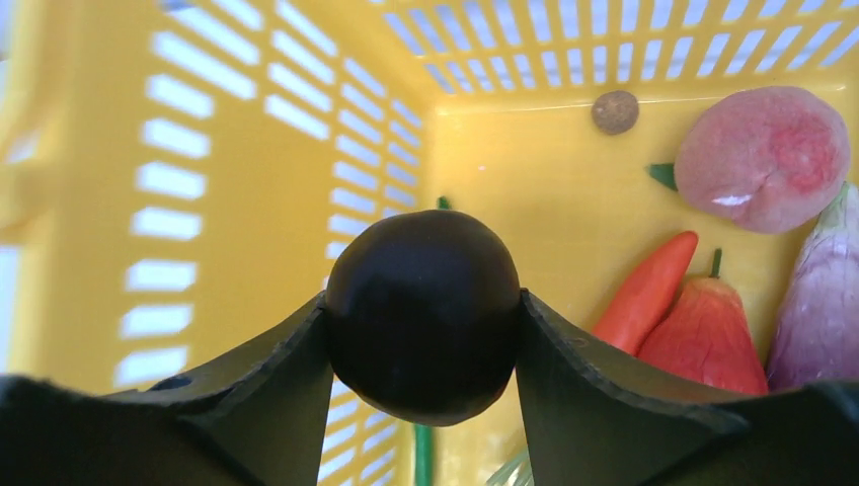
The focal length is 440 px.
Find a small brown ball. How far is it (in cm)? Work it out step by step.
Position in the image: (615, 111)
Opposite edges: (591, 112), (638, 112)
Size in pixels = 638 − 591 = 47 px
Physical size ≈ 2.7 cm
Depth = focal length × physical size / size in pixels = 440 × 2.7 / 47 = 25.3 cm
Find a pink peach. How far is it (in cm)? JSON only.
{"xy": [765, 157], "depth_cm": 19.6}
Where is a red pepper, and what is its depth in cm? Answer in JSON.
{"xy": [709, 339], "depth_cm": 21.2}
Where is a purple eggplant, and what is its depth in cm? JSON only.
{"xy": [825, 294], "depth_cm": 21.3}
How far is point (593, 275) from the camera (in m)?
0.280
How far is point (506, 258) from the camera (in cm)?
12.5
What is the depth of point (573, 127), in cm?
29.3
